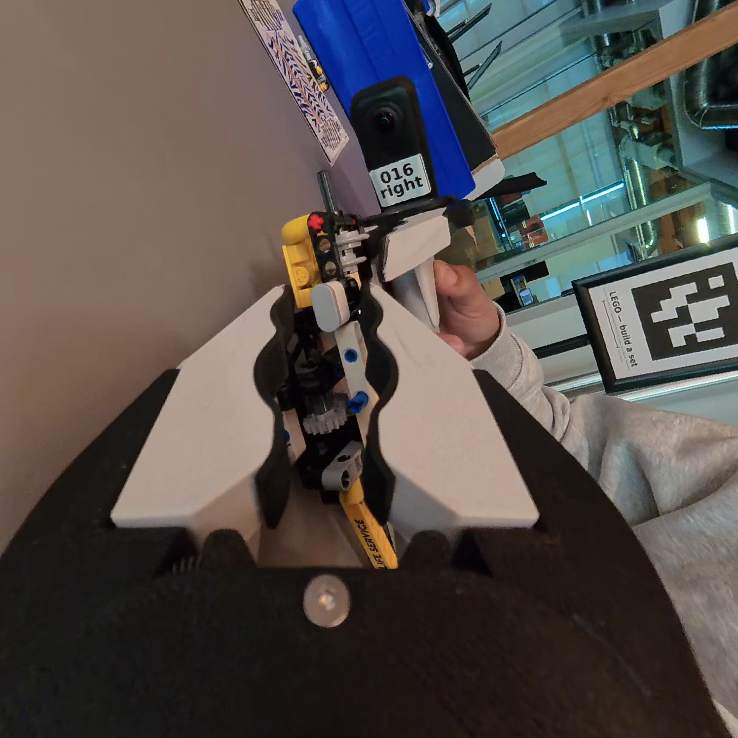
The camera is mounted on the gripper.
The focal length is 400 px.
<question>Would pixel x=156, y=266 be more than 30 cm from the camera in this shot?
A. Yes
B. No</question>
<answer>B.</answer>
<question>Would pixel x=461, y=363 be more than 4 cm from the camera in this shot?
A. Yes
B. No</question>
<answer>A.</answer>
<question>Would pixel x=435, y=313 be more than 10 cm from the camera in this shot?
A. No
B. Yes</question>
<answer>B.</answer>
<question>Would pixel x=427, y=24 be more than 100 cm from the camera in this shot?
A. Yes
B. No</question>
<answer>A.</answer>
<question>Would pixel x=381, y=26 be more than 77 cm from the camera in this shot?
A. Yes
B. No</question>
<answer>B.</answer>
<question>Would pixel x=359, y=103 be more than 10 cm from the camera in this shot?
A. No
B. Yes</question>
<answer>B.</answer>
